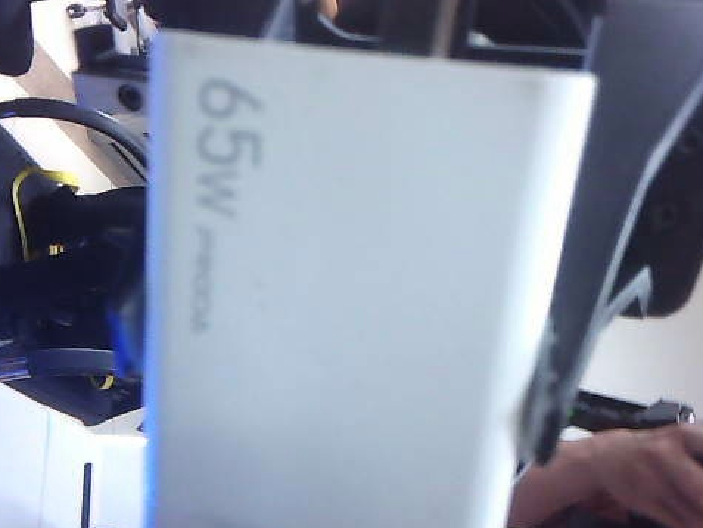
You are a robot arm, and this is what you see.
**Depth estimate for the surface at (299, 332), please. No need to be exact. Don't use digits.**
seven centimetres

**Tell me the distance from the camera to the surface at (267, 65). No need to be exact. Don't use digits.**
seven centimetres

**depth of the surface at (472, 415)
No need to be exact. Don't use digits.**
seven centimetres

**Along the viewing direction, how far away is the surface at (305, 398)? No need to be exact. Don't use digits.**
seven centimetres

